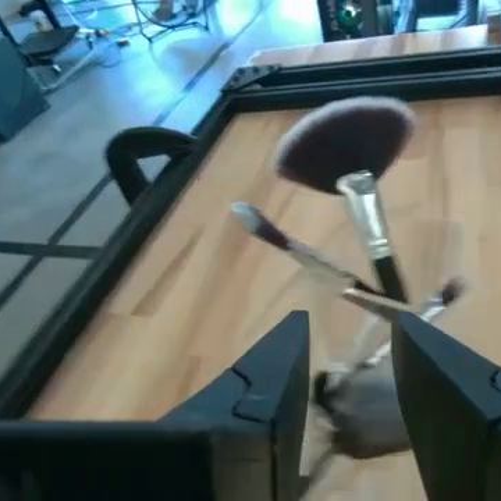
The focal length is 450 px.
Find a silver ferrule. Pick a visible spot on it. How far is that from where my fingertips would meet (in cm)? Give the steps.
Where the fingertips would meet: pixel (353, 333), depth ≈ 11.0 cm
Silver ferrule: pixel (356, 185), depth ≈ 22.5 cm
Forward = object depth - fingertip depth = 22.5 - 11.0 = 11.5 cm
Right of the fingertips ≈ 1.2 cm
Down from the fingertips ≈ -5.3 cm
Straight-line distance = sqrt(forward^2 + right^2 + down^2) = sqrt(11.5^2 + 1.2^2 + (-5.3)^2) = 12.7 cm
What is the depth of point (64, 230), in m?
2.002
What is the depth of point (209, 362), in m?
0.286
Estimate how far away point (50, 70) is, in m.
3.549
